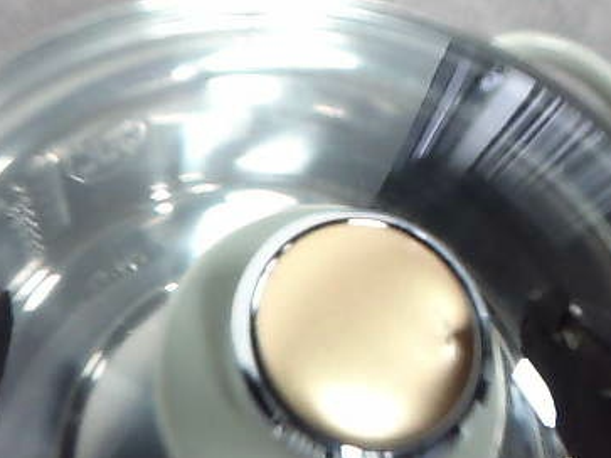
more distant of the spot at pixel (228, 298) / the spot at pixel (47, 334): the spot at pixel (47, 334)
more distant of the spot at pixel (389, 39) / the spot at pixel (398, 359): the spot at pixel (389, 39)
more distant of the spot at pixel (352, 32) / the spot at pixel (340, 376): the spot at pixel (352, 32)
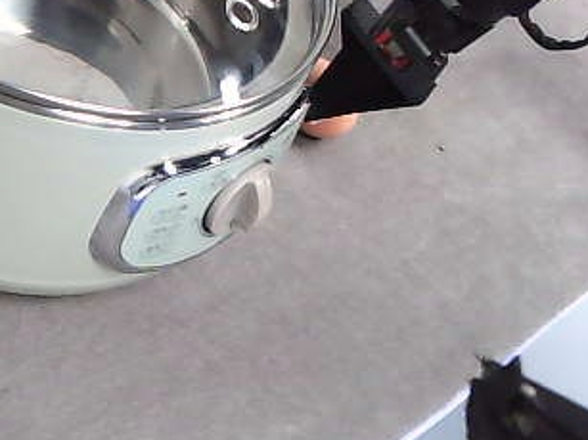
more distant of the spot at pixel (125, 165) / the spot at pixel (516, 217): the spot at pixel (516, 217)
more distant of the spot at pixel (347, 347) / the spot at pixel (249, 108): the spot at pixel (347, 347)
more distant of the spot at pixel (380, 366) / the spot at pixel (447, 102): the spot at pixel (447, 102)
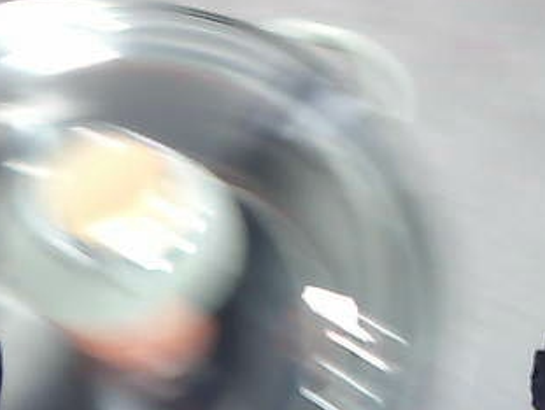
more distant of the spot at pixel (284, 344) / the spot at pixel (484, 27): the spot at pixel (484, 27)
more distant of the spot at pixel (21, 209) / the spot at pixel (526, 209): the spot at pixel (526, 209)
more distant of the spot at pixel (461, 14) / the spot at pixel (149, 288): the spot at pixel (461, 14)
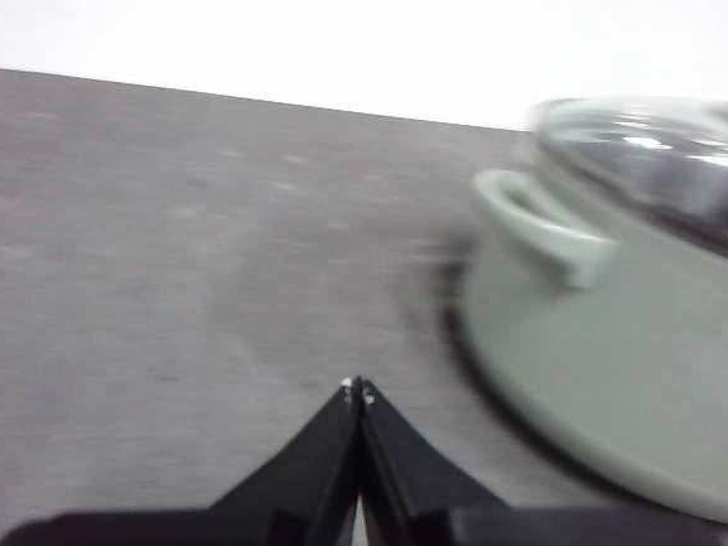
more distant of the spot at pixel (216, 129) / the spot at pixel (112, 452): the spot at pixel (216, 129)
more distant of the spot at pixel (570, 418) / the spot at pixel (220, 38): the spot at pixel (220, 38)
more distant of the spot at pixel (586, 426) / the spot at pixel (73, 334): the spot at pixel (73, 334)
